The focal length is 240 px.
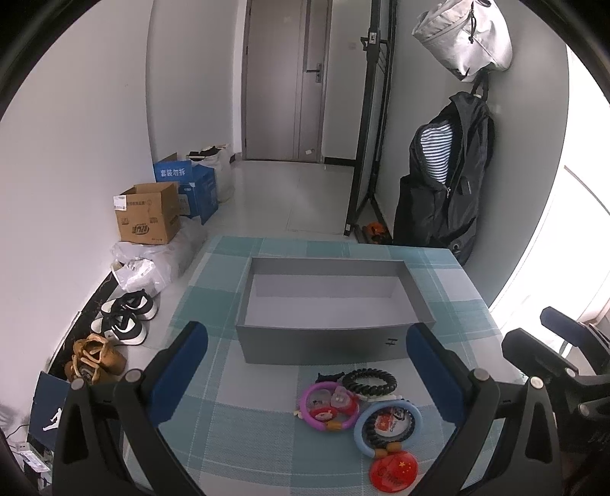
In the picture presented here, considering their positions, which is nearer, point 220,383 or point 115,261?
point 220,383

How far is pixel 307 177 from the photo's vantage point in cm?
192.6

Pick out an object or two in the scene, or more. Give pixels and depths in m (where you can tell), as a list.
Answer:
- black coil hair tie (369,382)
- empty grey box (328,301): 0.286 m
- dark jacket (442,183): 0.401 m
- red round badge (395,470)
- checked tablecloth (236,401): 0.180 m
- black rack (364,126): 0.847 m

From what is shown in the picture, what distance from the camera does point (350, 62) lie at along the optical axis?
162.3 centimetres

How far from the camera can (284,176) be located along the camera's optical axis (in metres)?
1.911

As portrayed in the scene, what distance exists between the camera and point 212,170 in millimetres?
1208

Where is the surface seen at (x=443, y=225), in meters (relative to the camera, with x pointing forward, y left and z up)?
(0.452, -0.305, 0.077)

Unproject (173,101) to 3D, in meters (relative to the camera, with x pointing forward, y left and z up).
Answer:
(1.016, 0.809, 0.963)

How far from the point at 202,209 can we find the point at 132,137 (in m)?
0.573

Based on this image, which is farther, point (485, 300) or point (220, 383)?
point (485, 300)

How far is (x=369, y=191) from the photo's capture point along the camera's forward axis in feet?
5.002

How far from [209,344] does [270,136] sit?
2406mm

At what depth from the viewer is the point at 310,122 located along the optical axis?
2.071 m

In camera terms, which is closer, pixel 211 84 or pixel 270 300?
pixel 270 300

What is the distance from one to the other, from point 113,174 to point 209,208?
623 millimetres

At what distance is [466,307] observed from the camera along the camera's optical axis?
0.281m

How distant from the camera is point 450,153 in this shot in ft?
1.298

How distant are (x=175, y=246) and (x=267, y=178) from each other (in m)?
1.201
